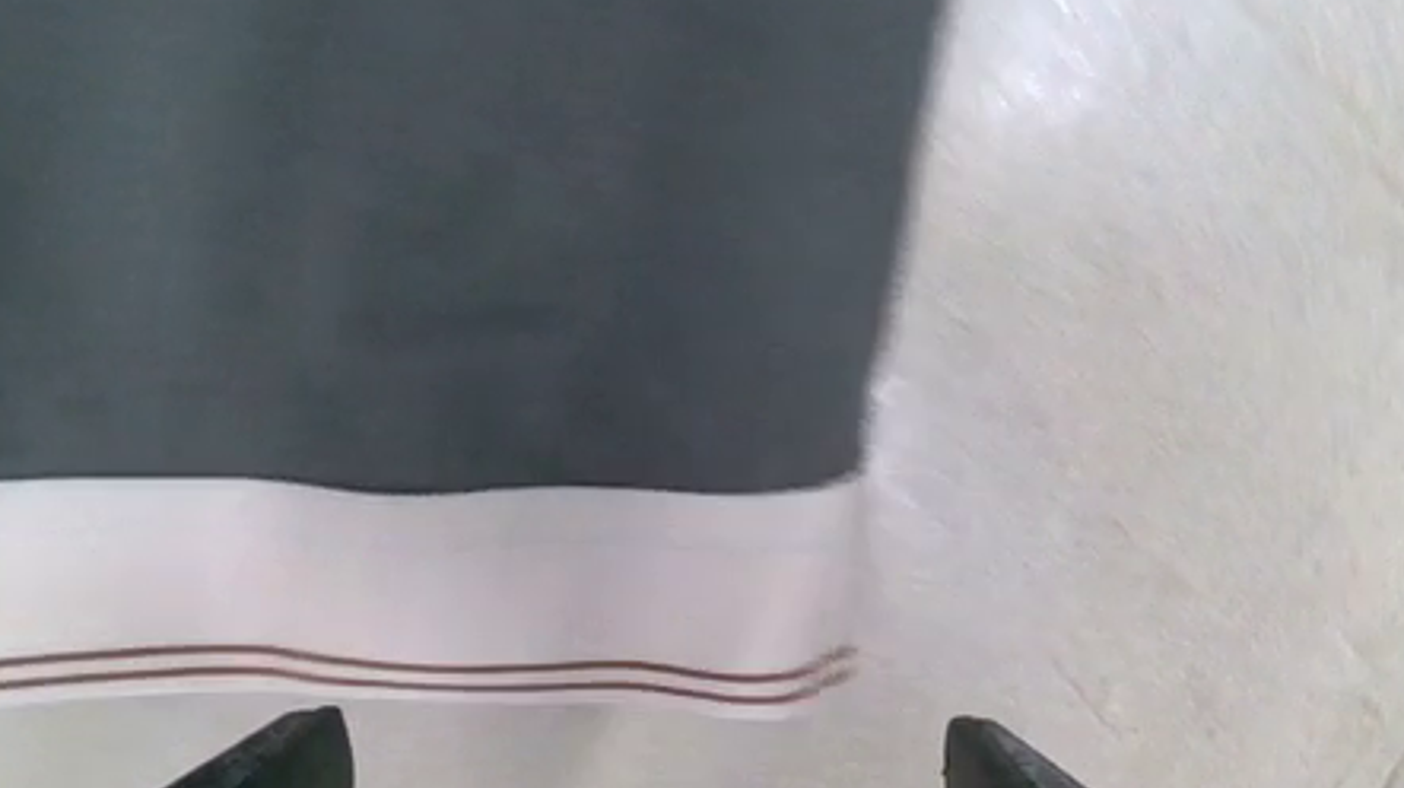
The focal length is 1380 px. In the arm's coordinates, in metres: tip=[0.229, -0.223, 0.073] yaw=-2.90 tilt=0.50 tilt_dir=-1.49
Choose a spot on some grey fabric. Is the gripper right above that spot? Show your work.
Grey fabric: at (284, 103)
Going straight down, the gripper lands at: (624, 532)
Error right in the picture ≈ -0.043 m
Error up in the picture ≈ 0.063 m
Picture right, in the arm's axes = (cos(yaw), sin(yaw)) = (cos(-2.90), sin(-2.90)) = (-0.971, -0.239)
Picture up, in the arm's axes = (-sin(yaw), cos(yaw)) = (0.239, -0.971)
Move = error right × picture right + error up × picture up = -0.043 × (-0.971, -0.239) + 0.063 × (0.239, -0.971) = (0.057, -0.051) m
Goal = tip + move = (0.229, -0.223) + (0.057, -0.051) = (0.286, -0.274) m
Distance to move = √(0.057² + (-0.051)²) = 0.076 m
Lined up (within 0.02 m)? 0.076 ≥ 0.02, so no
